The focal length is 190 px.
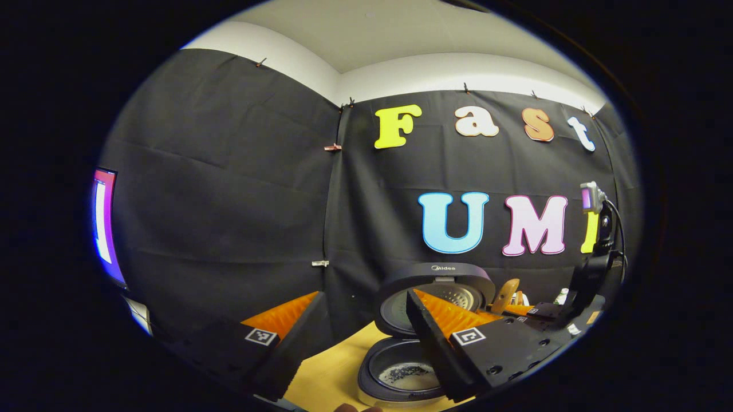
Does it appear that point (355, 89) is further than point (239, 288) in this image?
Yes

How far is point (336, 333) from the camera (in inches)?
37.24

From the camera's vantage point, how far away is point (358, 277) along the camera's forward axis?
0.95 meters

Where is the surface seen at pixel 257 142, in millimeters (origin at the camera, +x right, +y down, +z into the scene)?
(-487, -329, 657)

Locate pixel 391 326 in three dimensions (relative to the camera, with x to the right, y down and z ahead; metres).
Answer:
(0.053, 0.299, 0.326)

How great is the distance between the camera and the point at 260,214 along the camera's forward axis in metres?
0.68

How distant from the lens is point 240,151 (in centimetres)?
59.0

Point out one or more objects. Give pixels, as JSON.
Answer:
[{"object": "rice cooker", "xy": [401, 372]}, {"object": "wooden spoon", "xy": [507, 294]}]

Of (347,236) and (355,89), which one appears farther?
(355,89)

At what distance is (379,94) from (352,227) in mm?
1109

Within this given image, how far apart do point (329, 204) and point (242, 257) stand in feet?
1.91

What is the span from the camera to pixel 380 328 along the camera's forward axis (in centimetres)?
33.4

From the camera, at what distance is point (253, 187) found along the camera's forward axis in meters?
0.66

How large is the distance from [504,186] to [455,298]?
0.68 metres

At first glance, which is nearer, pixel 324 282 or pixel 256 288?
pixel 256 288

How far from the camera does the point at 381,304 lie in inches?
12.23

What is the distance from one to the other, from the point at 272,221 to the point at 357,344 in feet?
2.21

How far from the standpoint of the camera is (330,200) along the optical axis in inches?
40.81
